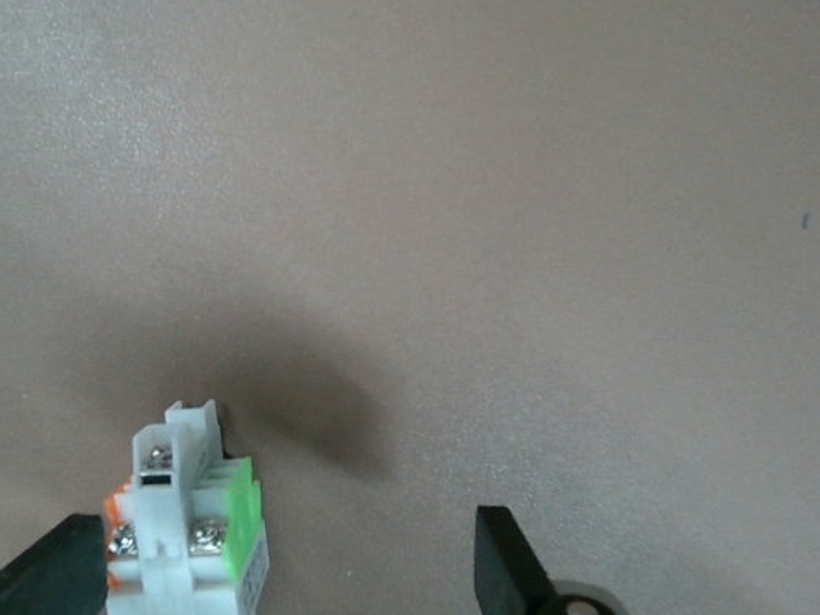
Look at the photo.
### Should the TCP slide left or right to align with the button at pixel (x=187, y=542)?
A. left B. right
A

